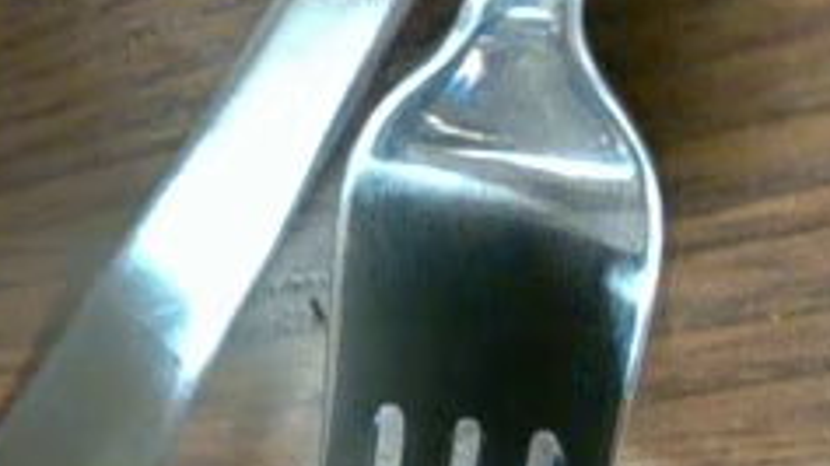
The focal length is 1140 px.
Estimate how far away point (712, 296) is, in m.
0.091
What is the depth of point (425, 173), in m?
0.085
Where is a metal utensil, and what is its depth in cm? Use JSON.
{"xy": [64, 464], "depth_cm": 12.9}
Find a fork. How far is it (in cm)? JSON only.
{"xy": [502, 197], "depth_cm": 8.4}
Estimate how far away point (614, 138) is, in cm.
8.4
